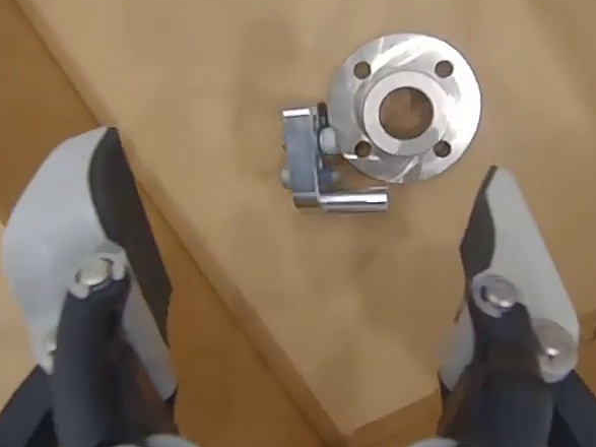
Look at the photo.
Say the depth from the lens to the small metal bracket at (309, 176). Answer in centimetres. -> 18.1 centimetres
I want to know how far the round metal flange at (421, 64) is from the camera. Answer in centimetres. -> 17.2 centimetres
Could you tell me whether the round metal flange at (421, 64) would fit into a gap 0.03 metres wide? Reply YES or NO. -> NO
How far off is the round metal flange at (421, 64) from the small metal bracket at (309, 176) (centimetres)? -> 5.6 centimetres
